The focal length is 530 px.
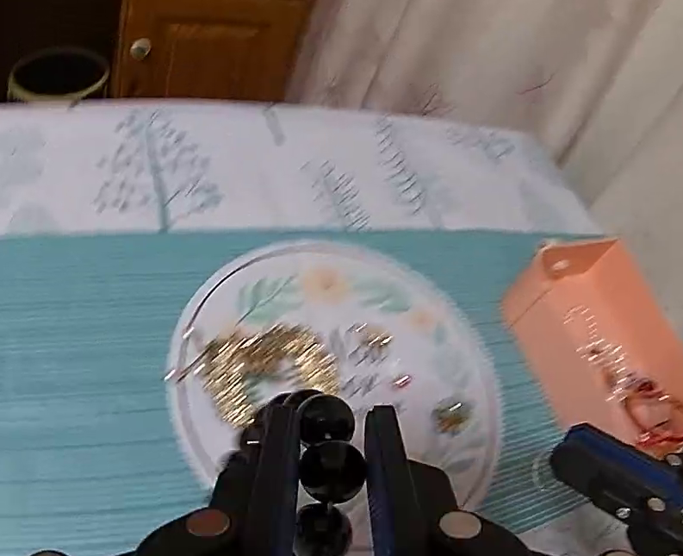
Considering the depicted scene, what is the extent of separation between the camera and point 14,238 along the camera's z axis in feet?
0.918

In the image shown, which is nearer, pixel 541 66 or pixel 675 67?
pixel 675 67

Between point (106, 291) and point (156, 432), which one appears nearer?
point (156, 432)

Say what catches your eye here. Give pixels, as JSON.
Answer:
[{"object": "black bead bracelet", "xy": [326, 469]}]

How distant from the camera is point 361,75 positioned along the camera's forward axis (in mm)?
819

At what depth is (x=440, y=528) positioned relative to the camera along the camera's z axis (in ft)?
0.246

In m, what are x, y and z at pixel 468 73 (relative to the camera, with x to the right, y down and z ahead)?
(0.180, -0.286, 0.690)

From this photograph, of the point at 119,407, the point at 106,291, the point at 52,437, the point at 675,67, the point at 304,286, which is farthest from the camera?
the point at 675,67

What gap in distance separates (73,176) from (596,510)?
419mm

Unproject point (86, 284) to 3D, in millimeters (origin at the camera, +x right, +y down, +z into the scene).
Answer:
(-147, 3, 281)

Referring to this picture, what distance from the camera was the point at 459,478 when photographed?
28.5 cm

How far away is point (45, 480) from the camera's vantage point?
0.210 metres

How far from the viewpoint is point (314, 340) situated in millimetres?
309

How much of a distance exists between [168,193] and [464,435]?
248 mm

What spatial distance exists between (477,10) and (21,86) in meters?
0.953

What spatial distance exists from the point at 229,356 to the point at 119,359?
6.0 cm

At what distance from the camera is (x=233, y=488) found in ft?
0.285

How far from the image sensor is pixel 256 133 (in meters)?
0.410
